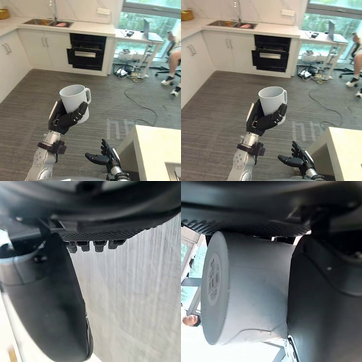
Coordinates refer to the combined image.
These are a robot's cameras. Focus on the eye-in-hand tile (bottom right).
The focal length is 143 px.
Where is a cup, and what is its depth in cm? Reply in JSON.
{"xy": [245, 292], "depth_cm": 6.4}
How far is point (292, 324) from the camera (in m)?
0.07
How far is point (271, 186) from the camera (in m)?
0.04
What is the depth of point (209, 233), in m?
0.09
